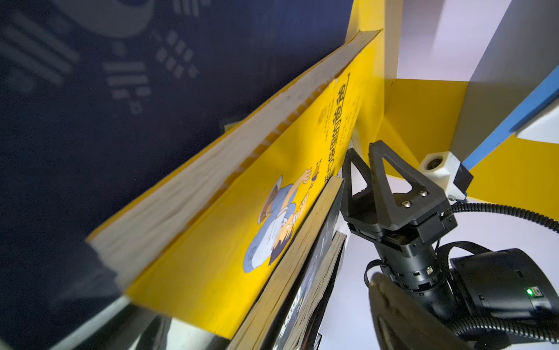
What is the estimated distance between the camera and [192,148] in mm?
76

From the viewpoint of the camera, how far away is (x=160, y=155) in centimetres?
6.7

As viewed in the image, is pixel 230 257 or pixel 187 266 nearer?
pixel 187 266

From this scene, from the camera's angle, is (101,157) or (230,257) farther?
(230,257)

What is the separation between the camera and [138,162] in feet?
0.204

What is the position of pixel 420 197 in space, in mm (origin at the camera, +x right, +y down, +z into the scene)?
(141, 22, 190)

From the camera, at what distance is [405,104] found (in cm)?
40.4

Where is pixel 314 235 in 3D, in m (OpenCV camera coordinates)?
(0.035, 0.051, 0.172)

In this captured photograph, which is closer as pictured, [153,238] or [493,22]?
[153,238]

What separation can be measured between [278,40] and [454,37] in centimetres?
54.1

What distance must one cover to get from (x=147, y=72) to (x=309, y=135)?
0.075m

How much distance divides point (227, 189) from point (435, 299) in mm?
269

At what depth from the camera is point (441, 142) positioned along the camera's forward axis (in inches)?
14.03

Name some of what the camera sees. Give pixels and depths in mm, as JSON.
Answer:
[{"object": "yellow book", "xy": [242, 227], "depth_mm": 79}]

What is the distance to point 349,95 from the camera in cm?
15.0

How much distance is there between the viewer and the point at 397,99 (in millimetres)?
414

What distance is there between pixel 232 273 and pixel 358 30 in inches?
8.22

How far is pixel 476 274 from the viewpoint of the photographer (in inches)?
7.95
